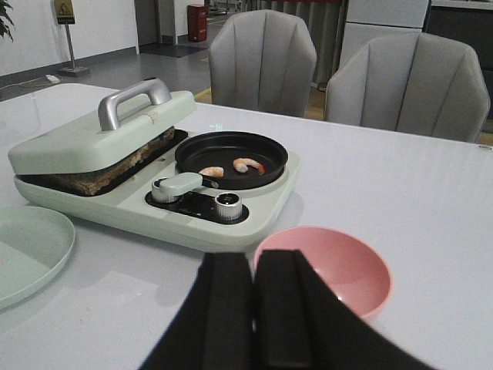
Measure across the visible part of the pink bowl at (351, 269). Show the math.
Actual size ≈ 12.6 cm
Edges: (270, 235), (389, 292)
Size in the image = sqrt((389 - 270)^2 + (292 - 235)^2) = 132 px
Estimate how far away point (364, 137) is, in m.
0.838
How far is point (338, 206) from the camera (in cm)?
58.0
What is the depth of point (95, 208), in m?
0.464
